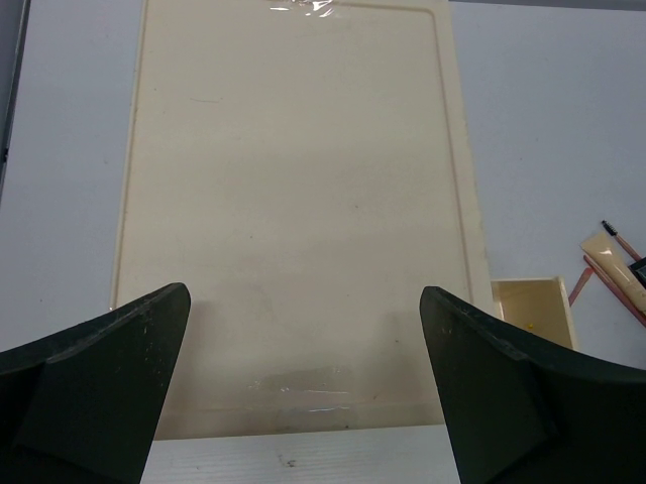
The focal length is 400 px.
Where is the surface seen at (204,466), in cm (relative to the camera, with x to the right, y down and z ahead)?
(-10.4, 20.1, 36.0)

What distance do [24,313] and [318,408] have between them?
359mm

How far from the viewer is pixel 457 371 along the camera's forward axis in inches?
4.47

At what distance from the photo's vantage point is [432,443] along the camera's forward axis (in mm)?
386

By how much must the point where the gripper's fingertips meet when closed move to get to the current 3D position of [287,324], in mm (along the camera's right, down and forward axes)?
(-7, 16, 20)

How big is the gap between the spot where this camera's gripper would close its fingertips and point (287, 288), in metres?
0.025

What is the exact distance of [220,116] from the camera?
191mm

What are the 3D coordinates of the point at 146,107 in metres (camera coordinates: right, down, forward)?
(-0.081, -0.067, 0.186)

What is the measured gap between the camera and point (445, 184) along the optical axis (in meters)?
0.195

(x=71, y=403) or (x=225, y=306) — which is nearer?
(x=71, y=403)

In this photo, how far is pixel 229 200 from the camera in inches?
7.09

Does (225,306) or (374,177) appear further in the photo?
(374,177)

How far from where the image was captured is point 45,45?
457 millimetres

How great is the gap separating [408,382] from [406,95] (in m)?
0.144

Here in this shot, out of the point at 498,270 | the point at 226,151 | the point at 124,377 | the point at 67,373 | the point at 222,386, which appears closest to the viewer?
the point at 67,373

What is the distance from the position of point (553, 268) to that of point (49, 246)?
21.56 inches

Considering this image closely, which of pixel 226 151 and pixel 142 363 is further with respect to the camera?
pixel 226 151

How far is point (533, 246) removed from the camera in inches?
17.89

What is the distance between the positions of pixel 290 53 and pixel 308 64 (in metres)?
0.011

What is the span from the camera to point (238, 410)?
0.516 ft

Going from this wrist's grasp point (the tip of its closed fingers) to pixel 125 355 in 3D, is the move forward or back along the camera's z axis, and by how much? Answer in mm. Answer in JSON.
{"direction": "back", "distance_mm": 49}

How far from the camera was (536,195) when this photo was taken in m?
0.473

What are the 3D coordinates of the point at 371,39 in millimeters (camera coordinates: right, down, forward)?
(30, -114, 214)

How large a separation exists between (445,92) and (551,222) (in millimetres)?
336

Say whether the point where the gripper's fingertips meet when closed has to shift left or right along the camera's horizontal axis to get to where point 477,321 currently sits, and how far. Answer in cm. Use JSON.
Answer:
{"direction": "right", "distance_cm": 4.9}

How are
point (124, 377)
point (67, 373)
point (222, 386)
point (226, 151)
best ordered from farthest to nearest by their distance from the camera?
point (226, 151), point (222, 386), point (124, 377), point (67, 373)
